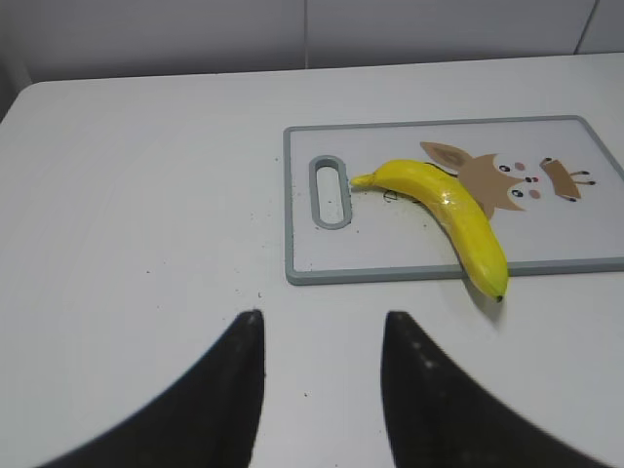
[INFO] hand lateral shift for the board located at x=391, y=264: 69 mm right
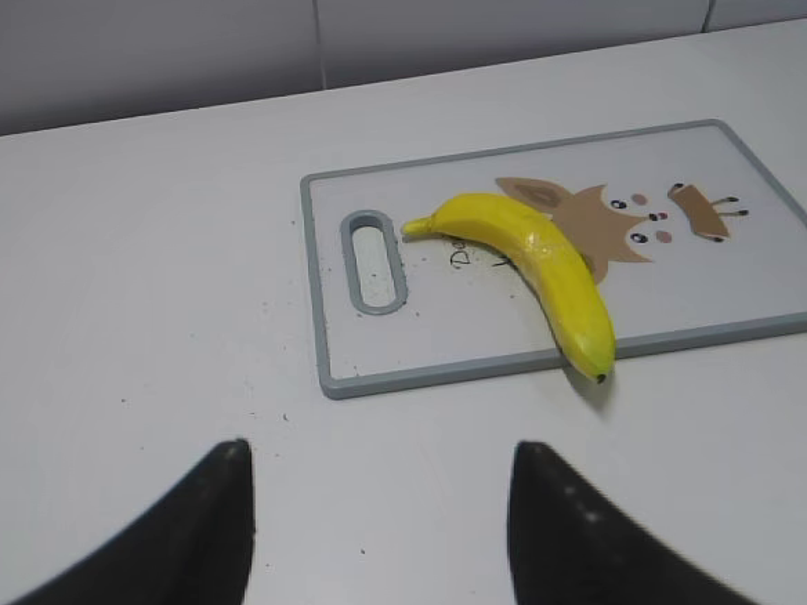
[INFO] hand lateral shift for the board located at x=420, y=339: 32 mm right
